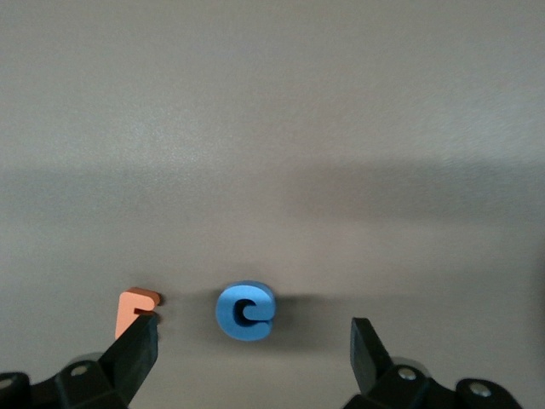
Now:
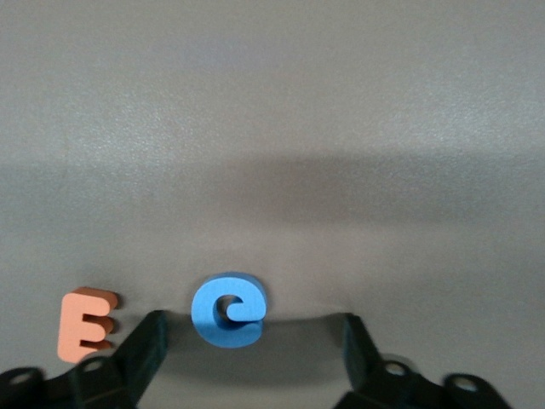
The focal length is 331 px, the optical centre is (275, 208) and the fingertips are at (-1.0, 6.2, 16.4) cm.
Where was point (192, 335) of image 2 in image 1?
[217, 327]
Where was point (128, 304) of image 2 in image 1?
[167, 302]
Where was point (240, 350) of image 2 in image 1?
[254, 341]
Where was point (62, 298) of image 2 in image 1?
[119, 295]
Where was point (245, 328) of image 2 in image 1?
[258, 325]
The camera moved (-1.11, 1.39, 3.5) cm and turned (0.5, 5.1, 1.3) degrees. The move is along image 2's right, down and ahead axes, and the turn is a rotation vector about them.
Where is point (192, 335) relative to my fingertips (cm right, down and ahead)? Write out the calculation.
In image 1: (217, 327)
Lens distortion: small
With the camera's turn undone = (217, 327) rotated by (-0.5, -5.1, -1.3) degrees = (189, 334)
Shift in x = 189 − 192 = -3 px, too small to triangulate
Depth by eye ≈ 14.9 cm
Right of the camera = (x − centre x) × depth ÷ focal length = (192 − 275) × 14.9 ÷ 331 = -3.7 cm
Down from the camera = (y − centre y) × depth ÷ focal length = (335 − 208) × 14.9 ÷ 331 = 5.7 cm
Offset = (right, down, depth) − fingertips = (-3.7, 5.7, 14.9) − (-1.0, 6.2, 16.4) = (-2.7, -0.5, -1.5) cm
Would closing now pinch that exact spot? maybe
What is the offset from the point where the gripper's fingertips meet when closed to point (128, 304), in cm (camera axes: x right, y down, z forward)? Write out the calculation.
In image 1: (167, 302)
Lens distortion: small
With the camera's turn undone = (167, 302) rotated by (-0.5, -5.1, -1.3) degrees = (135, 311)
Shift in x = 135 − 128 = 7 px, too small to triangulate
Depth by eye ≈ 14.7 cm
Right of the camera = (x − centre x) × depth ÷ focal length = (128 − 275) × 14.7 ÷ 331 = -6.5 cm
Down from the camera = (y − centre y) × depth ÷ focal length = (304 − 208) × 14.7 ÷ 331 = 4.3 cm
Offset = (right, down, depth) − fingertips = (-6.5, 4.3, 14.7) − (-1.0, 6.2, 16.4) = (-5.5, -1.9, -1.7) cm
Would closing now pinch that exact spot? no
